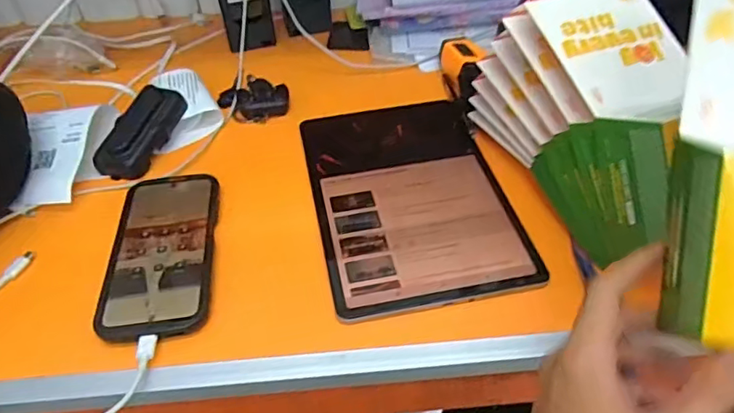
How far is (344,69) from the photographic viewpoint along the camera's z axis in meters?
0.65

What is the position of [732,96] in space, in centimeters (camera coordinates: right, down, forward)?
(19.2, -5.8, 29.0)

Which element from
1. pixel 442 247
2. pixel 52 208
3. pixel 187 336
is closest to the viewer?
pixel 187 336

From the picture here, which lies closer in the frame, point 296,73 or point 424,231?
point 424,231

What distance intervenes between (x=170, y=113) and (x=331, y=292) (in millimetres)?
268

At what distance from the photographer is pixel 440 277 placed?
0.42m

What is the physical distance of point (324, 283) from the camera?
1.383 ft

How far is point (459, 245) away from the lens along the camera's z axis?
439 millimetres

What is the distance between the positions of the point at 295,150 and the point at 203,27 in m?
0.31

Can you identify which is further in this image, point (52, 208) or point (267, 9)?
point (267, 9)

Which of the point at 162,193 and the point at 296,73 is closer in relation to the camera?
the point at 162,193

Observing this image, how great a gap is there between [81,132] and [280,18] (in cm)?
28.6

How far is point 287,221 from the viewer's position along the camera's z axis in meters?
0.47

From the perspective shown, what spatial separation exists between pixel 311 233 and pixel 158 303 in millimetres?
128

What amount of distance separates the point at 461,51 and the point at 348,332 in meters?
0.36

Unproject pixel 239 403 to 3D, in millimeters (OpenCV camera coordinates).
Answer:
(-92, 141, 397)

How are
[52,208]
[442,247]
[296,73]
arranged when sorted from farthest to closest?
[296,73] > [52,208] > [442,247]

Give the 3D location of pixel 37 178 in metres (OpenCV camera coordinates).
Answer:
(-0.301, -0.026, 0.504)

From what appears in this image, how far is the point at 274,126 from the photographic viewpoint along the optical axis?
567 mm

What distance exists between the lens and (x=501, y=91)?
49.2cm

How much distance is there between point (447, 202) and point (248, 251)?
0.17 m

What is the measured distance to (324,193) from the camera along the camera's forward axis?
0.49 m

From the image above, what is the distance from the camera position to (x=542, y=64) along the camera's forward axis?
0.43 m
